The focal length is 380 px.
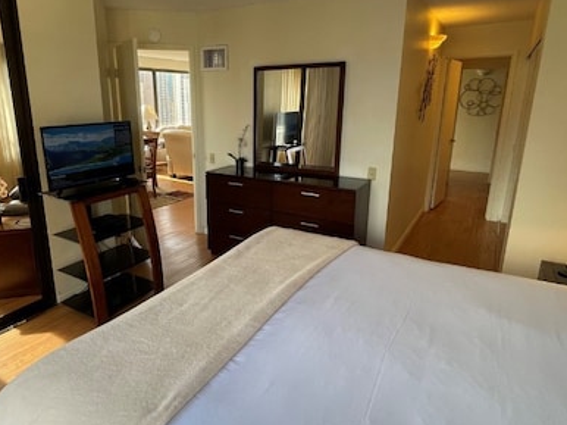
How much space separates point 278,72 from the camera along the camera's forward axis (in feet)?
11.3

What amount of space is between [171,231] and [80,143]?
1972 millimetres

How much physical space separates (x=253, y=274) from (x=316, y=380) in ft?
2.27

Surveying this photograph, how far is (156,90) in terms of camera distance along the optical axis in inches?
306

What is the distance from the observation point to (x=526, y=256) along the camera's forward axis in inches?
114

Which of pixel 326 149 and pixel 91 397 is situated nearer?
pixel 91 397

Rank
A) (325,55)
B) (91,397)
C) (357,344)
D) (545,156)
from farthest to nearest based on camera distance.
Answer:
1. (325,55)
2. (545,156)
3. (357,344)
4. (91,397)

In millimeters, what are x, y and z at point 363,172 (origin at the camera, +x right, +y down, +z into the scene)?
(679, -358, 3380)

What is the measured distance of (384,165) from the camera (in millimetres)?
3275

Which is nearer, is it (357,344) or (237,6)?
(357,344)

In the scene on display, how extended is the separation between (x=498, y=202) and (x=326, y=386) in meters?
4.59

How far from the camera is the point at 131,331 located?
1271 millimetres

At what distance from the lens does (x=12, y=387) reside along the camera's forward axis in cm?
102

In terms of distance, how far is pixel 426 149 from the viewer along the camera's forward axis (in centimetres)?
462

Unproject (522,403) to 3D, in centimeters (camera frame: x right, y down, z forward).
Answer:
(64, 52, 113)

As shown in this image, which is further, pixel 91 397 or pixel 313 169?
pixel 313 169

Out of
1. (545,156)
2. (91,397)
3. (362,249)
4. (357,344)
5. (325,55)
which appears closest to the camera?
(91,397)

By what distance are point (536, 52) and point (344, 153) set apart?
5.25ft

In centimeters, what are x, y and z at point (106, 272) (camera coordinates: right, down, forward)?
(-127, 43, 258)

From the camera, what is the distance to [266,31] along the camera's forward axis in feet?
11.2

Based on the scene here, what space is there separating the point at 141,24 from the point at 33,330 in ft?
9.32

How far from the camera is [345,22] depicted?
3.10 metres

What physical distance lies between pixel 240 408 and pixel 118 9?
367cm
